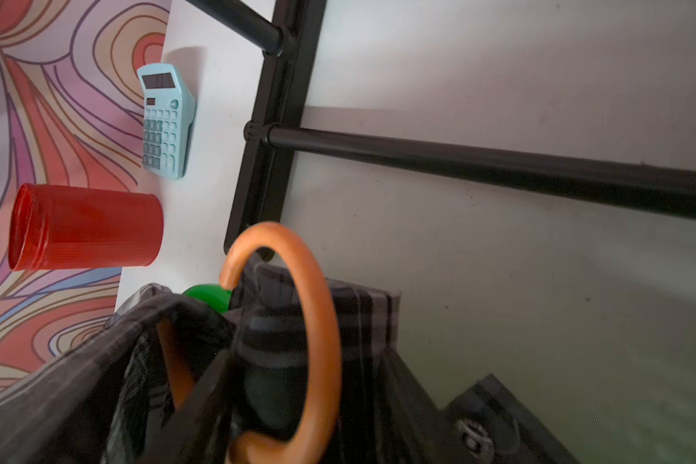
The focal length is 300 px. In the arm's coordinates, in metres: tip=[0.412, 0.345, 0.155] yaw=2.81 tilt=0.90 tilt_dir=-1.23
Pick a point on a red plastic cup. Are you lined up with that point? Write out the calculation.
Red plastic cup: at (74, 228)
Where the gripper would land if lowered straight down: (324, 368)
Gap right in the image ≈ -0.395 m
Gap up in the image ≈ 0.064 m
Image right, in the arm's axes = (cos(yaw), sin(yaw)) = (cos(2.81), sin(2.81)) = (-0.946, 0.326)
Image up, in the arm's axes = (-sin(yaw), cos(yaw)) = (-0.326, -0.946)
Move = gap right × image right + gap up × image up = -0.395 × (-0.946, 0.326) + 0.064 × (-0.326, -0.946) = (0.353, -0.189) m
Goal = tip + move = (0.412, 0.345) + (0.353, -0.189) = (0.765, 0.156) m
Distance to move = √(0.353² + (-0.189)²) = 0.400 m
Lined up (within 0.02 m)? 0.400 ≥ 0.02, so no
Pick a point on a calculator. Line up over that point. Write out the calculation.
Calculator: at (170, 103)
Where the gripper would land if lowered straight down: (324, 368)
Gap right in the image ≈ -0.329 m
Gap up in the image ≈ 0.225 m
Image right, in the arm's axes = (cos(yaw), sin(yaw)) = (cos(2.81), sin(2.81)) = (-0.946, 0.326)
Image up, in the arm's axes = (-sin(yaw), cos(yaw)) = (-0.326, -0.946)
Move = gap right × image right + gap up × image up = -0.329 × (-0.946, 0.326) + 0.225 × (-0.326, -0.946) = (0.238, -0.320) m
Goal = tip + move = (0.412, 0.345) + (0.238, -0.320) = (0.650, 0.025) m
Distance to move = √(0.238² + (-0.320)²) = 0.399 m
Lined up before the move (within 0.02 m)? 0.399 ≥ 0.02, so no
